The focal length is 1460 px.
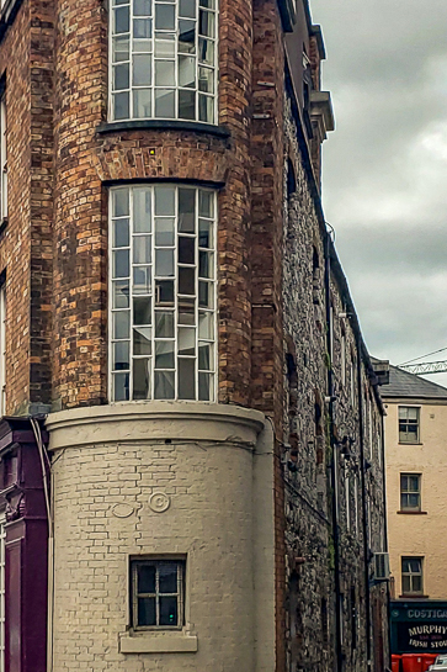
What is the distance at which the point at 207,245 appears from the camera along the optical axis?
17763mm

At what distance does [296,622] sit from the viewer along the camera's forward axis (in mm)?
19901

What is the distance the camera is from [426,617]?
4416cm

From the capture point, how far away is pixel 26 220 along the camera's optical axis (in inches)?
739

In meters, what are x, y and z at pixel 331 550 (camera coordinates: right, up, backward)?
(2.03, -4.01, -27.72)

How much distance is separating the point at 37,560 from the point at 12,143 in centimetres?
626

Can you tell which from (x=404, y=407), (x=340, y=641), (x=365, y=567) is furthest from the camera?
(x=404, y=407)

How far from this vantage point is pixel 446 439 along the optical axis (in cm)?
7232

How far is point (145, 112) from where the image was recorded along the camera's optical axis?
1774cm

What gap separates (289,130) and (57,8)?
15.2 feet

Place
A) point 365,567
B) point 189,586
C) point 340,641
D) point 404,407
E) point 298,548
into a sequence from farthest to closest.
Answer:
1. point 404,407
2. point 365,567
3. point 340,641
4. point 298,548
5. point 189,586

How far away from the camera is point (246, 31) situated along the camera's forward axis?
18.6 metres

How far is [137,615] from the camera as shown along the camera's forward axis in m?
16.8

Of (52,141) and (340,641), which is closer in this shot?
(52,141)

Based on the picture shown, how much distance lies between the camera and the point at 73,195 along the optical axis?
1789 centimetres

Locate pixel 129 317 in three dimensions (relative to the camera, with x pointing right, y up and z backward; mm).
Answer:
(-1127, 225, -17513)

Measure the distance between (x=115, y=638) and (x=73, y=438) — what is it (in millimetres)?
2361

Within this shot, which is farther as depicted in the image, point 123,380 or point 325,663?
point 325,663

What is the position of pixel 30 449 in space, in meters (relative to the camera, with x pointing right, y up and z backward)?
(-2.37, -1.38, -17.91)

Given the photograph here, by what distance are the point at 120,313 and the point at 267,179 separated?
9.27ft

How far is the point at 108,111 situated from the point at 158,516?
4983mm

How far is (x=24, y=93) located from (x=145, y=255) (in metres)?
3.45
